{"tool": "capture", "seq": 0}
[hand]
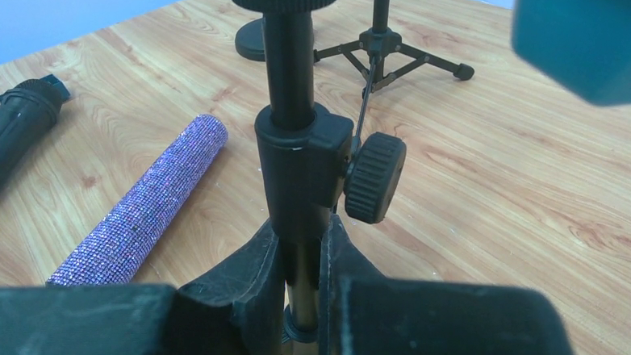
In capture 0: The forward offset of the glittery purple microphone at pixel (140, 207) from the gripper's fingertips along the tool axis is 6.2cm.
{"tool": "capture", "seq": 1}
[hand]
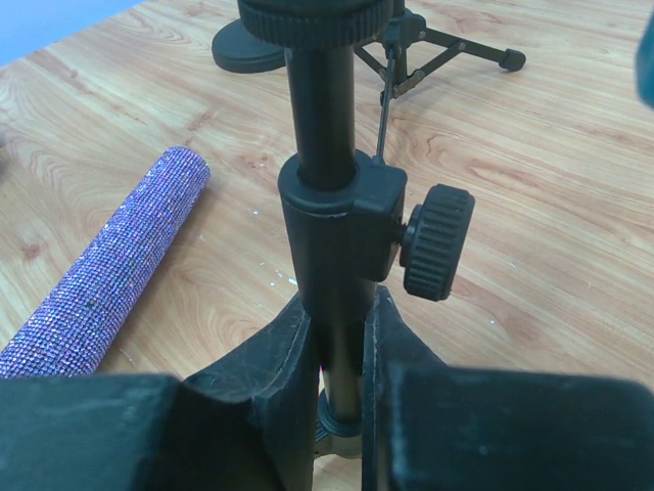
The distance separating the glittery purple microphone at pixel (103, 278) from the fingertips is 15.8cm.
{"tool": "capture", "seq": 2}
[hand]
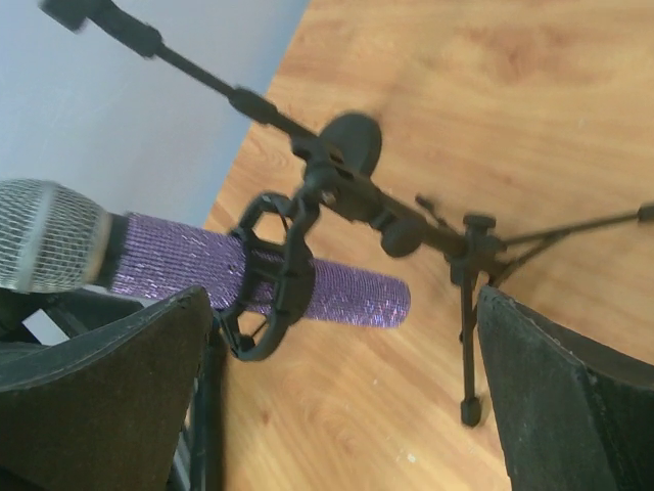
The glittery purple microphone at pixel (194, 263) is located 10.0cm from the end effector's fingertips.
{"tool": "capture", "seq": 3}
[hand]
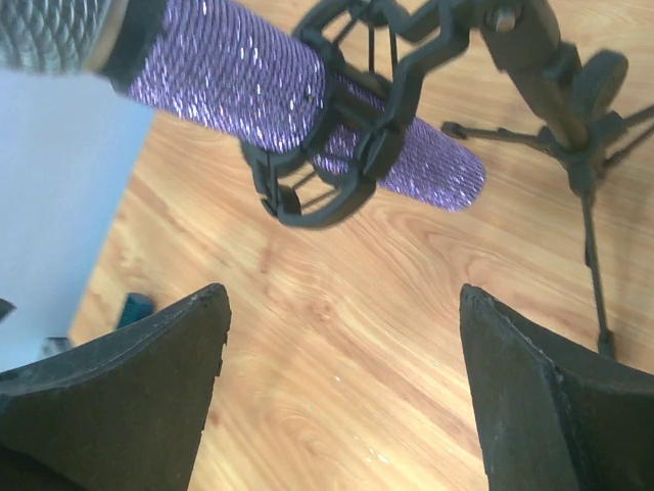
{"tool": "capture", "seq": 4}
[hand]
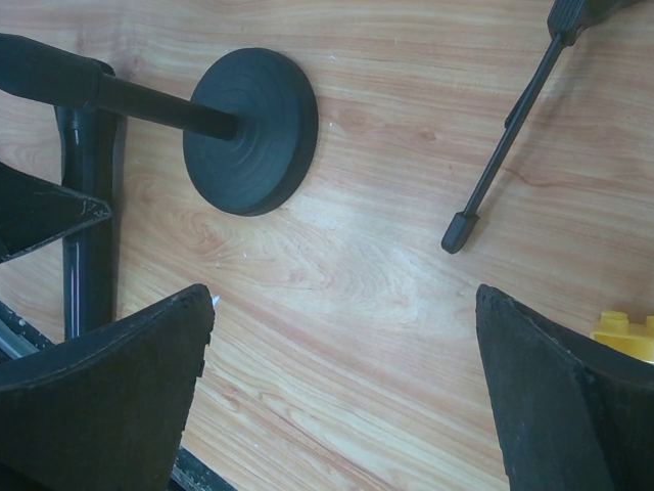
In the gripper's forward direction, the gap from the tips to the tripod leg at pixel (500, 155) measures 7.6cm.
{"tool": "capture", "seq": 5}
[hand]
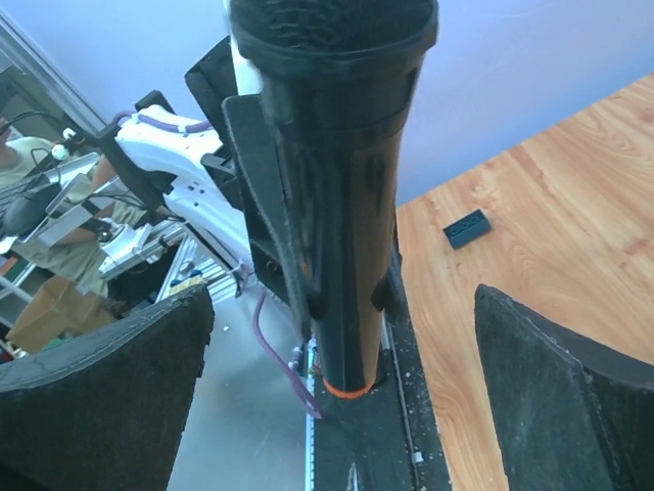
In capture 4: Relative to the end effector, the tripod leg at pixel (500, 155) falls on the right.
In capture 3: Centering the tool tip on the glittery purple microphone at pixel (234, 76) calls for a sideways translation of 3.0cm left.
